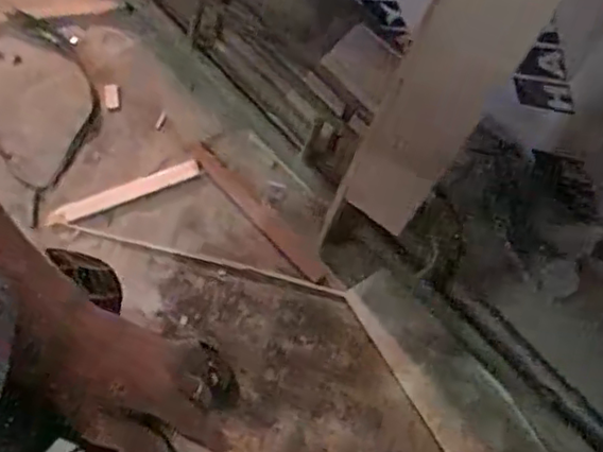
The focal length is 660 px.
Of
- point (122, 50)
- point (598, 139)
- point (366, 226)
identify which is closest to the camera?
point (598, 139)

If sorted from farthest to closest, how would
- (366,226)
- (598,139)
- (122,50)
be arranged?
(122,50)
(366,226)
(598,139)

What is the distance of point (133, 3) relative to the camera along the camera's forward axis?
156.3 cm

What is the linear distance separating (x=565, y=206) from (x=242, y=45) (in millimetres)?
780

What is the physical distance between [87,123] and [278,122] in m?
0.476

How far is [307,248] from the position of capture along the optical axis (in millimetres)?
1410

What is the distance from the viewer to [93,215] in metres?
1.432

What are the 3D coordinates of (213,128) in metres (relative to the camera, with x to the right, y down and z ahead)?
(-0.198, -0.220, 1.500)

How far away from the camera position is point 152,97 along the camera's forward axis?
1.549 metres

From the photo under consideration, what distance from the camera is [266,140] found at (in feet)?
4.828

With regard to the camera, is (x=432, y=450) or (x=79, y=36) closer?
(x=432, y=450)

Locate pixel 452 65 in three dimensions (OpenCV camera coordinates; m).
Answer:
(0.288, -0.307, 1.262)

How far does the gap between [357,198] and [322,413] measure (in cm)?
44.8

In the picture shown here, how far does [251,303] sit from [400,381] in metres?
0.350

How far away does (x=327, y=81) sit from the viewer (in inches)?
54.91

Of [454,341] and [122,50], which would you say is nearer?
[454,341]

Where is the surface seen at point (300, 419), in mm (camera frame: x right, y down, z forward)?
(-1, 400, 1366)

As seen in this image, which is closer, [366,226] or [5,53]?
[366,226]

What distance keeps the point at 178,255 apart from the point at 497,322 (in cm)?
67.4

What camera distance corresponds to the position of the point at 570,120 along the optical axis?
1237 mm

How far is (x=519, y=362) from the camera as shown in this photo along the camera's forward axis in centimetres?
131.7

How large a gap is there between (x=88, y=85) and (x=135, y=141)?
184mm

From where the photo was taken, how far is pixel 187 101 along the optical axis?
1.530m
